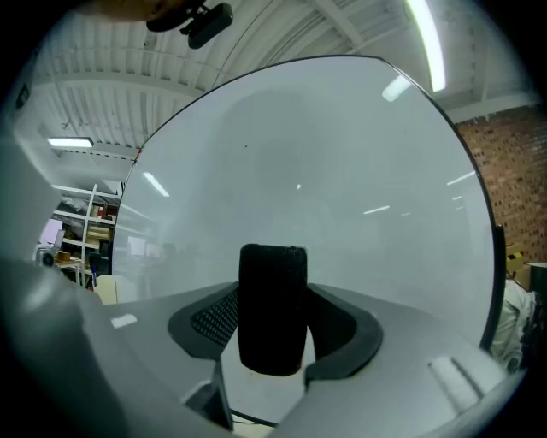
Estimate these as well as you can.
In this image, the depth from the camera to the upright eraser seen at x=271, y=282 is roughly 0.10m.
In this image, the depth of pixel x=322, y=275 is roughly 0.13m.
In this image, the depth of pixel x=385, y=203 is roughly 0.12m.
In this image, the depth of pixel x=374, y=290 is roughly 0.11m.
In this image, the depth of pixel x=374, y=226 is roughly 0.12m.
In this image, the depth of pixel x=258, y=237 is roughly 0.16m.
